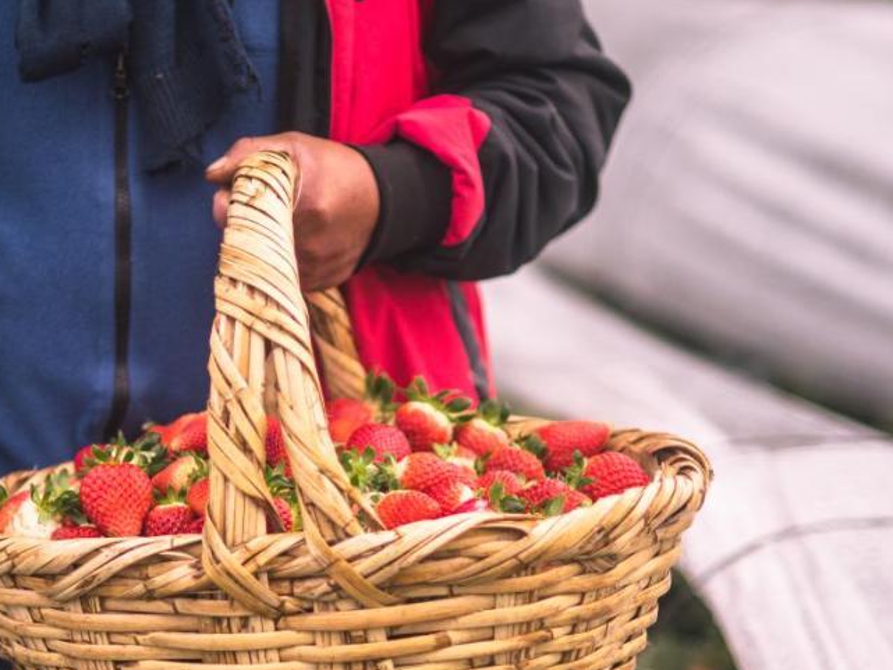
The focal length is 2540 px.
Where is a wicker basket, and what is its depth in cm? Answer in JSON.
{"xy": [329, 587], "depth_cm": 148.5}
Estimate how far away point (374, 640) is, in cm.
149.9
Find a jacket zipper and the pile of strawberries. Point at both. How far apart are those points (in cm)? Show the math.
Jacket zipper: pixel (121, 250), depth ~ 169.8 cm
Pile of strawberries: pixel (374, 447), depth ~ 162.5 cm
Difference across the image ~ 21.2 cm
Depth difference = 169.8 - 162.5 = 7.3 cm
Distance = sqrt(difference across the image**2 + depth difference**2) = sqrt(21.2**2 + 7.3**2) = 22.4 cm
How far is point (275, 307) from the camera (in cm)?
150.7
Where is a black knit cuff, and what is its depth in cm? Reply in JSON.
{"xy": [407, 199], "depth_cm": 163.4}
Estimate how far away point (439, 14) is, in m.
1.751
